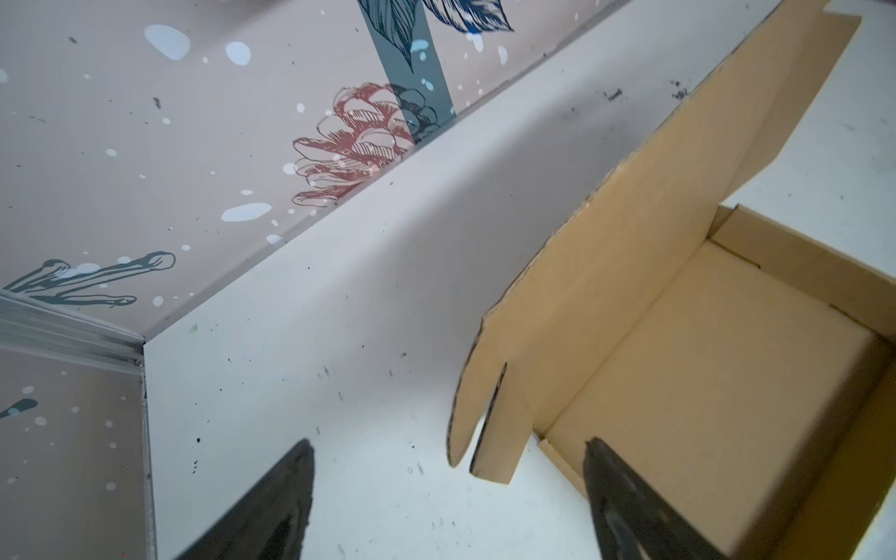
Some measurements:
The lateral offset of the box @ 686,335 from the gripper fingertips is 23.5 centimeters right.
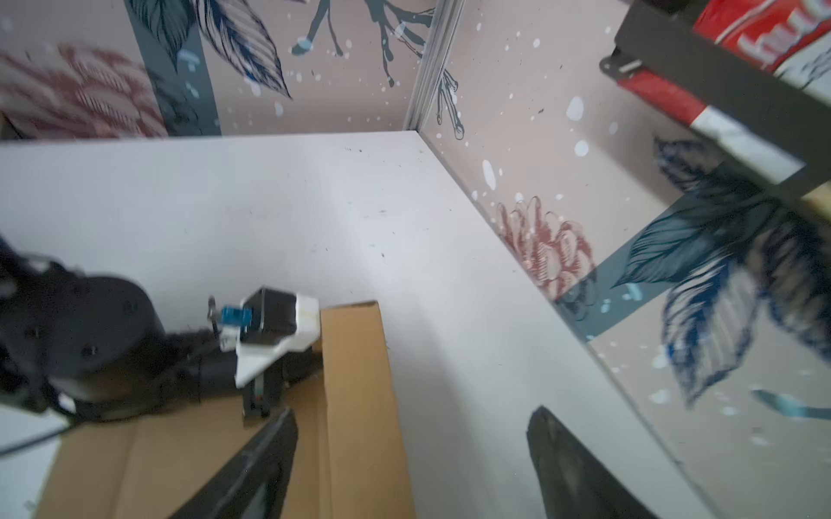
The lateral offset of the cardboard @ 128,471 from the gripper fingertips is 25.5 centimeters left.
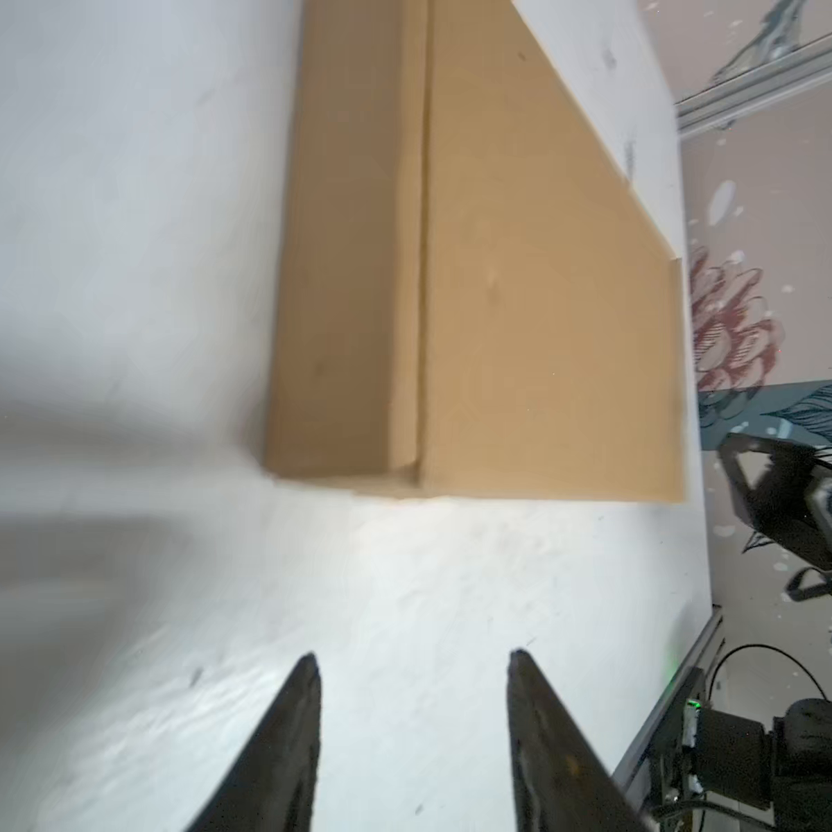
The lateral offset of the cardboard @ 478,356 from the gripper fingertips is 1.8 centimeters right.
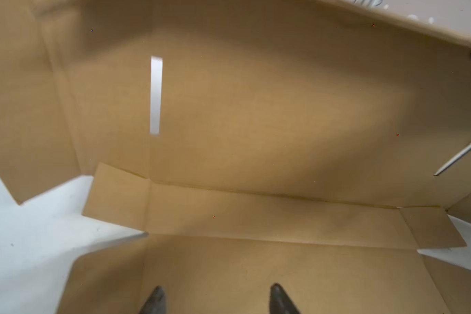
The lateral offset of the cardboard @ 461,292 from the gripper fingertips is 23.1 centimeters right.
